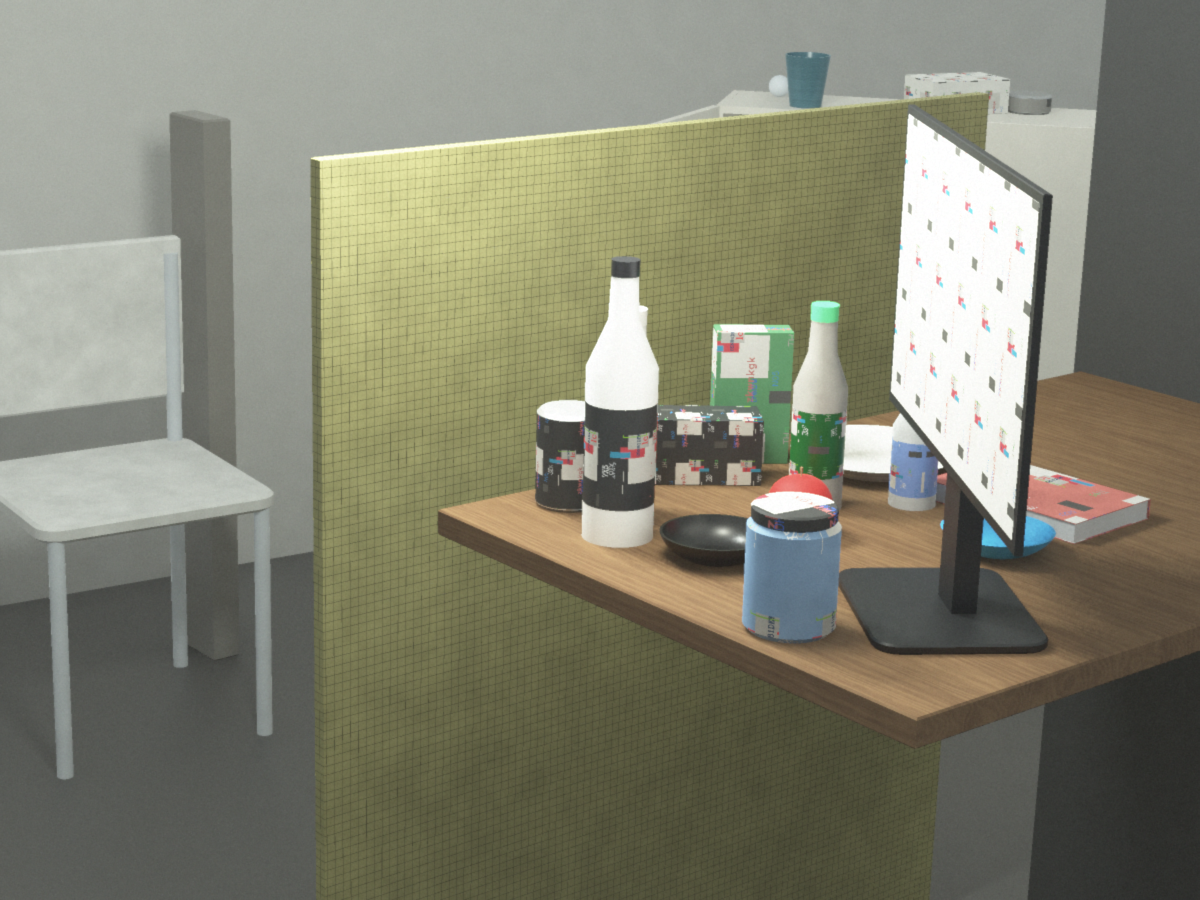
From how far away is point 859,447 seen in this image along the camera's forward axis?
111.62 inches

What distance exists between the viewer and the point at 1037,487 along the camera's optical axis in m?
2.638

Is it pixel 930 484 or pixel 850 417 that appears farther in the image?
pixel 850 417

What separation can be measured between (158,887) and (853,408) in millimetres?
1351

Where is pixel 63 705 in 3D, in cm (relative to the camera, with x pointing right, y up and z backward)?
(-92.2, -43.9, -403.5)

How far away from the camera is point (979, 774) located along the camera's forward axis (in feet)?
13.773

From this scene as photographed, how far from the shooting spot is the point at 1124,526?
2.584 m

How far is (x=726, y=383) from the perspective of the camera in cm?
274.5

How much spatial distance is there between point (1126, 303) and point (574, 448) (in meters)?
0.977

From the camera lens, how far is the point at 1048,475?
8.806ft

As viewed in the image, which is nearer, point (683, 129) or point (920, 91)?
point (683, 129)

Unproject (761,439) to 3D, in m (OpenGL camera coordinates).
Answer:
(0.184, 0.012, -2.677)

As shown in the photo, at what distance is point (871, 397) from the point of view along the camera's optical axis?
3312 millimetres

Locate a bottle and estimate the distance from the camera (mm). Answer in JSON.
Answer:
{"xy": [620, 422], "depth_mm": 2432}

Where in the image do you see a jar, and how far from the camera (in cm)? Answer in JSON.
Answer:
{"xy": [791, 567], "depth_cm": 218.9}

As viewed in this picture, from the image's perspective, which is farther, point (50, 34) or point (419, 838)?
point (50, 34)

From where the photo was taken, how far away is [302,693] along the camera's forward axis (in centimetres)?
447.1

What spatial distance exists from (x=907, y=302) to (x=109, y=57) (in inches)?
106.63

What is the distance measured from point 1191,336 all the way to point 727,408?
74.1 cm
